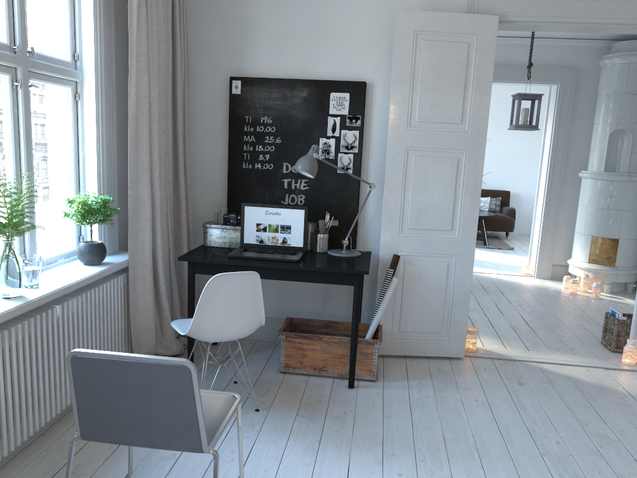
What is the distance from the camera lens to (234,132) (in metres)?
3.90

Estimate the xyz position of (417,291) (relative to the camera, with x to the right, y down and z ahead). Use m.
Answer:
(0.70, 0.30, 3.87)

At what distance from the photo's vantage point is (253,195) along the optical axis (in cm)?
396

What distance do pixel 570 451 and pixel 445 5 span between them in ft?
9.20

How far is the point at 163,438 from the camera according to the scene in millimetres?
1817

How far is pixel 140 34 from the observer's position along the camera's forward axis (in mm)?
3107

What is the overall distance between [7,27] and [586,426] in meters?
3.58

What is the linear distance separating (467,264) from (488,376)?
77cm

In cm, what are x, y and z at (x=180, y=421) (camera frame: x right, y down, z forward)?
(-45, 55, 178)

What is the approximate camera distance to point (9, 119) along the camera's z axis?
258 cm

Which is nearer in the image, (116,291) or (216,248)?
(116,291)

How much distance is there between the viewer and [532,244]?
7.00 meters

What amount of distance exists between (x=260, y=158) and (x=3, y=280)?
1.98 meters

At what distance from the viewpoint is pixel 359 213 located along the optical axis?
12.2 ft

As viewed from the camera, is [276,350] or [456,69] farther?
[276,350]

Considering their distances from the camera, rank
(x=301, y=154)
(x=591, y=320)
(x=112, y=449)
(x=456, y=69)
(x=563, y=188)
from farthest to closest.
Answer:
(x=563, y=188) > (x=591, y=320) > (x=301, y=154) > (x=456, y=69) > (x=112, y=449)

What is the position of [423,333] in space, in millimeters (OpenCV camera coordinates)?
(752, 600, 3935)

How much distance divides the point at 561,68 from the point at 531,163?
4270mm

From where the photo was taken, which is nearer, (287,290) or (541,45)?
(287,290)

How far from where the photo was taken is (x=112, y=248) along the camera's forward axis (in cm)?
340

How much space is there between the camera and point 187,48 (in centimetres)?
379

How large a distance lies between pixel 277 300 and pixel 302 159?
3.96 feet

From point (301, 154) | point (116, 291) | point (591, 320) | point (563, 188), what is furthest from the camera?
point (563, 188)
